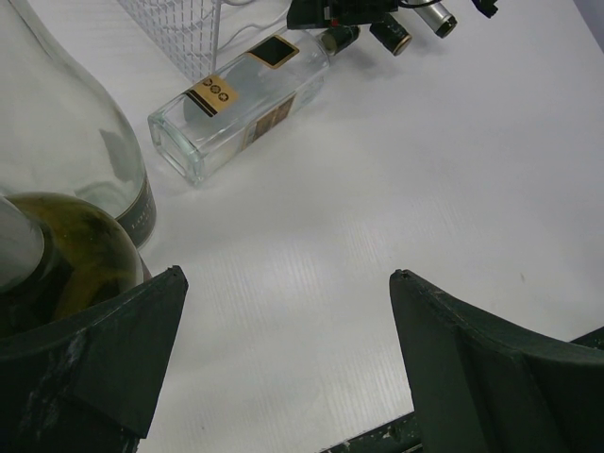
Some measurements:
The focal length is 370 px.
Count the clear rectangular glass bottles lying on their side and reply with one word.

One

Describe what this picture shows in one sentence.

Two dark gripper fingers reach over a white tabletop with a clear square bottle lying on its side, large glass containers at the left, a white wire rack and some small cylindrical objects at the top.

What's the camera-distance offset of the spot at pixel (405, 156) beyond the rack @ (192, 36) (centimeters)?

10.6

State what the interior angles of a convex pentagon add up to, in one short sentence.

They add up to 540 degrees.

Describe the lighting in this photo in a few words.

Dim, soft and greyish

